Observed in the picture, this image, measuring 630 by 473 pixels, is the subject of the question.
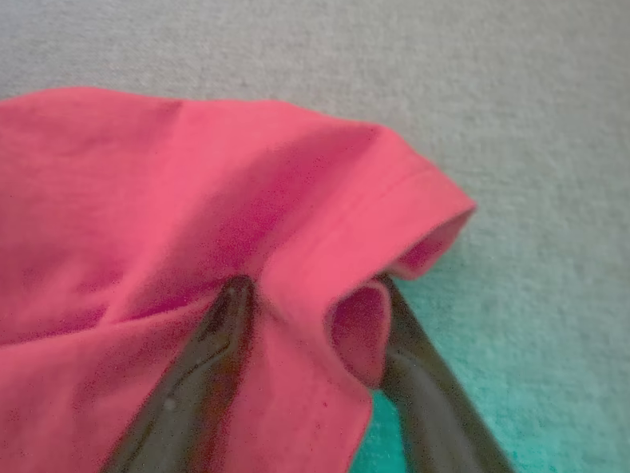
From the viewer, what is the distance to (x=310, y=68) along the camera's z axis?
0.135 metres

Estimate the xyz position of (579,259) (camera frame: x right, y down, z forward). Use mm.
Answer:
(70, 6, 105)

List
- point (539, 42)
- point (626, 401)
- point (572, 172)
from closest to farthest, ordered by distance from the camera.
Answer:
point (626, 401)
point (572, 172)
point (539, 42)

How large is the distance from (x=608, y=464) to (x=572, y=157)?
0.271ft

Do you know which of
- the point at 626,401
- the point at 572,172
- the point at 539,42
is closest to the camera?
the point at 626,401

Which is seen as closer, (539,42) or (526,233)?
(526,233)

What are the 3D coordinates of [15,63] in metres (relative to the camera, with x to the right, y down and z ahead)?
(-0.115, -0.067, 0.148)

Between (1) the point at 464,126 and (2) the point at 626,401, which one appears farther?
(1) the point at 464,126

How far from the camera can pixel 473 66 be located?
0.135 metres

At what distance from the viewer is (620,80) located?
0.442 feet

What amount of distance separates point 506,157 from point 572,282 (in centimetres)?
4.0

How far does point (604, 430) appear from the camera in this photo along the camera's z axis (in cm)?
8.9

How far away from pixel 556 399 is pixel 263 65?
132 millimetres

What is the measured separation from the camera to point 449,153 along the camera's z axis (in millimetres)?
118

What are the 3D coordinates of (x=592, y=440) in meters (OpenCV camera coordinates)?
(0.064, 0.047, 0.088)

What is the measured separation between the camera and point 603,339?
97 millimetres

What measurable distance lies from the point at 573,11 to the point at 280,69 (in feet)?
0.377

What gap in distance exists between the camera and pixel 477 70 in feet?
0.441

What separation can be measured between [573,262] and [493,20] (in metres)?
0.097

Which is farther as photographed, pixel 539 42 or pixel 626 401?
pixel 539 42

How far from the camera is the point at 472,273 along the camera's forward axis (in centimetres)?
10.3

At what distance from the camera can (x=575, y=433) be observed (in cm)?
8.9
